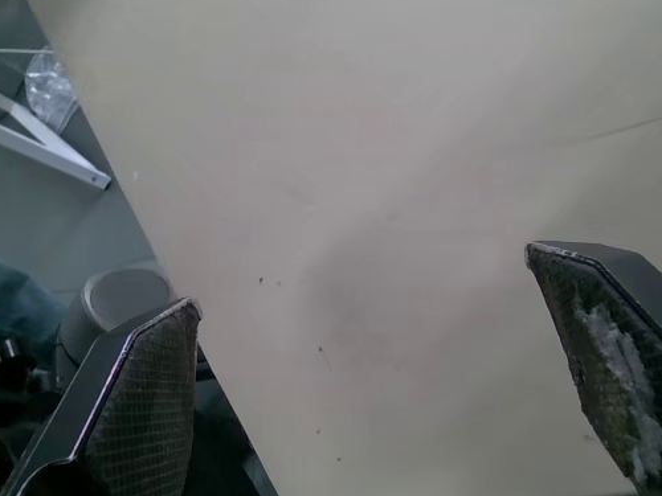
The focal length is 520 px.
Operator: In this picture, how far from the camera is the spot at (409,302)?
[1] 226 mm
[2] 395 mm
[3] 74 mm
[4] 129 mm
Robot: 4
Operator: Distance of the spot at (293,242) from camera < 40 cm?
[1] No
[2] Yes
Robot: 2
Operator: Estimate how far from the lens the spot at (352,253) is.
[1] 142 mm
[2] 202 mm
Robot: 1
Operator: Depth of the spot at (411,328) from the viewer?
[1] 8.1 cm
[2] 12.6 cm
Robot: 2
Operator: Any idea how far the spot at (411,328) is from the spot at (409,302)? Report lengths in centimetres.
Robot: 0.7 cm
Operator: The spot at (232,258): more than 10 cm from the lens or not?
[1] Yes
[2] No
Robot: 1
